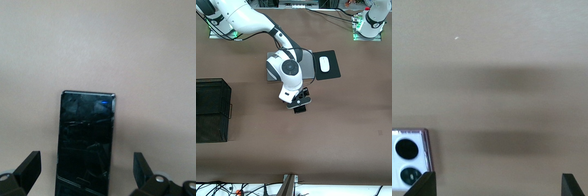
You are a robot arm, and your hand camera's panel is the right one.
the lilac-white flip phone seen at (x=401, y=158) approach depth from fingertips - 0.109 m
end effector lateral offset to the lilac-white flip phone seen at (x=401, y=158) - 0.136 m to the left
